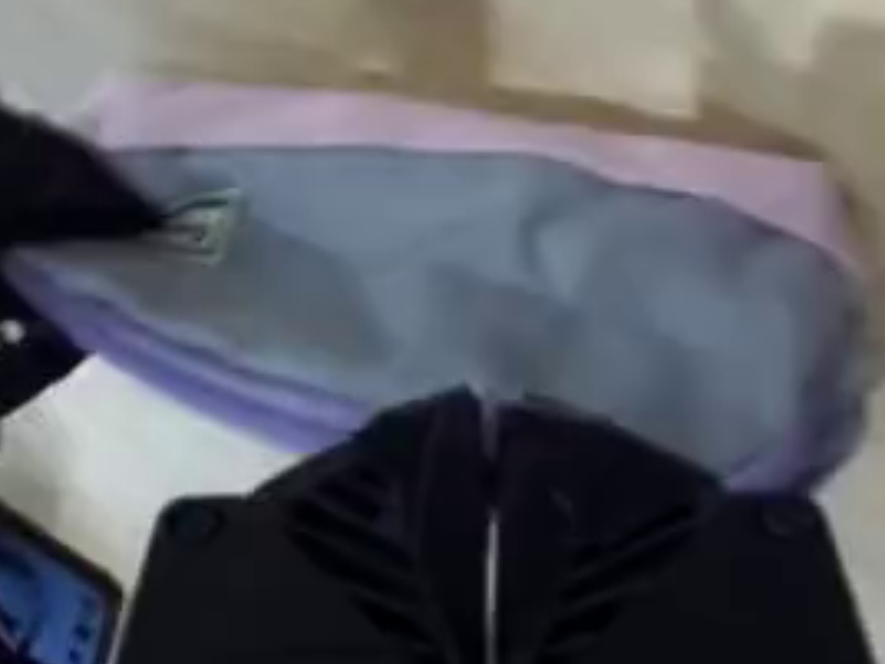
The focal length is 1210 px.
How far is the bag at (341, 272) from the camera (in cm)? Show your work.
Actual span ≈ 18.8 cm
Edges: (25, 247), (871, 316)
Span in pixels = sqrt((871 - 25)^2 + (316 - 247)^2) = 849 px
Depth = focal length * actual span / span in pixels = 1210 * 18.8 / 849 = 26.8 cm
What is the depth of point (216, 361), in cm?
25.0
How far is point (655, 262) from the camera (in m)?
0.250
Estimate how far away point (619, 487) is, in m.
0.162
